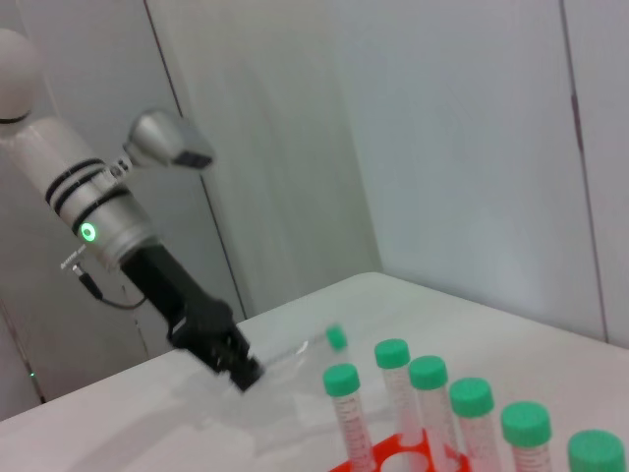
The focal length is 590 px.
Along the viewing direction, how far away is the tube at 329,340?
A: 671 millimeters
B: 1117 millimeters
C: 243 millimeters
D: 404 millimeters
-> A
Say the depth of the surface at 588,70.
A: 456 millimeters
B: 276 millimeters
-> A
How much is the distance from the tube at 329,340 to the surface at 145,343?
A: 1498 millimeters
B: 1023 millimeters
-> B
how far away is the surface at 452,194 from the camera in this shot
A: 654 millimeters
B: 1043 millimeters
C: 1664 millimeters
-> A
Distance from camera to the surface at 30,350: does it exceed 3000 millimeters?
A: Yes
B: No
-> B
